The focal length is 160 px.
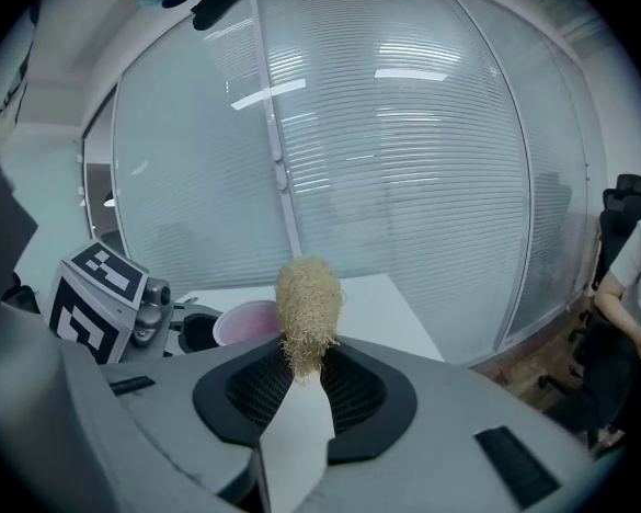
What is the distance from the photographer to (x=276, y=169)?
470mm

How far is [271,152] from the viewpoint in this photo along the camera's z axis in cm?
46.6

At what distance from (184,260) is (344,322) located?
2.426 ft

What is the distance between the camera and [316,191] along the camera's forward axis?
496mm

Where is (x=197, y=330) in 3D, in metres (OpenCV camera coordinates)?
(-0.133, 0.083, 0.147)

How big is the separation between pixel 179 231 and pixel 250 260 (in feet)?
1.230

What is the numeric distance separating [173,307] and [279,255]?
44.8 cm

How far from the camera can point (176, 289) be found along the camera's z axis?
0.683m

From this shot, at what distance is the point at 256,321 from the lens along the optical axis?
0.141m

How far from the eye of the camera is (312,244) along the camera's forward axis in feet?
1.810

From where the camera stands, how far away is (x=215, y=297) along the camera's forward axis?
51.9cm

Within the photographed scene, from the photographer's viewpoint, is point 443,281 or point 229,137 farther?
point 443,281

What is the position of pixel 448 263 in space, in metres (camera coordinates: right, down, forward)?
(0.480, 0.031, 0.537)

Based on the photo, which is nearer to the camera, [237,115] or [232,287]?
[237,115]

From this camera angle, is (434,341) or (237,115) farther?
(434,341)

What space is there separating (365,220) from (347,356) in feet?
1.599

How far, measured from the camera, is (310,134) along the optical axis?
43.8cm
